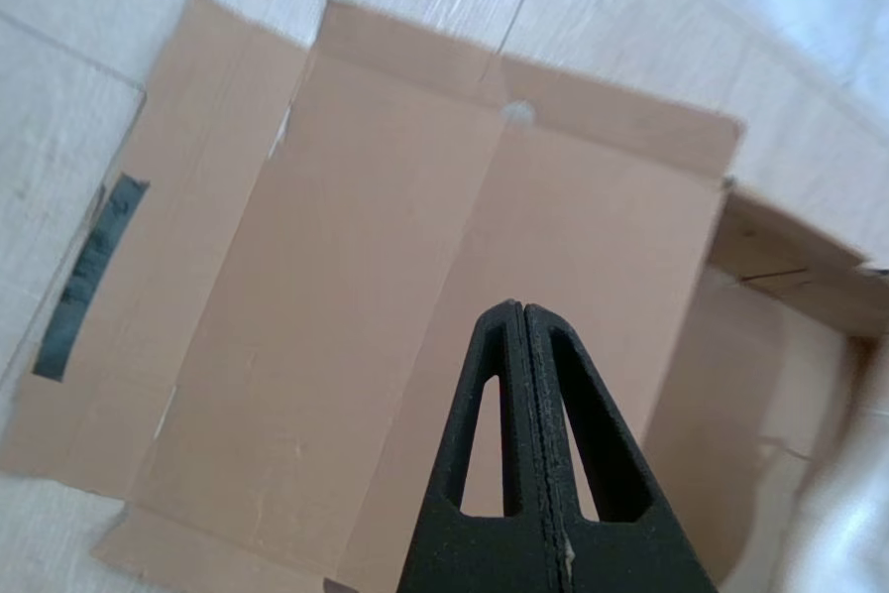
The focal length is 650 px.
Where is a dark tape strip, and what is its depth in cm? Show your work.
Position in the image: (129, 188)
Opposite edges: (44, 376), (132, 178)
Size in pixels = √((132 − 44)² + (376 − 178)²) = 217 px
Actual size ≈ 14.3 cm
Distance from the camera = focal length × actual size / size in pixels = 650 × 14.3 / 217 = 42.8 cm
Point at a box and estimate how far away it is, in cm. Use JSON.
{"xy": [388, 178], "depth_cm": 44.9}
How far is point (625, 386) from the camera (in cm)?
41.4
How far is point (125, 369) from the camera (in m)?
0.429
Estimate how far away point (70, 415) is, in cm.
42.0
